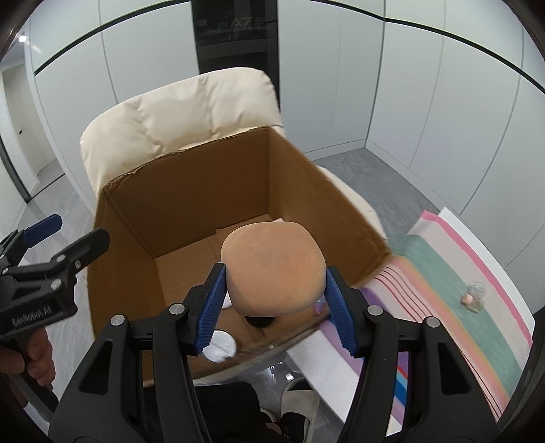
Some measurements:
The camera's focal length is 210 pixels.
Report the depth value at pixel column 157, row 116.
15.6 in

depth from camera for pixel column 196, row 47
23.9 in

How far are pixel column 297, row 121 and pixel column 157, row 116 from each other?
33.6 in

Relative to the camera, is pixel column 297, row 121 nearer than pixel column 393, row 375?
no

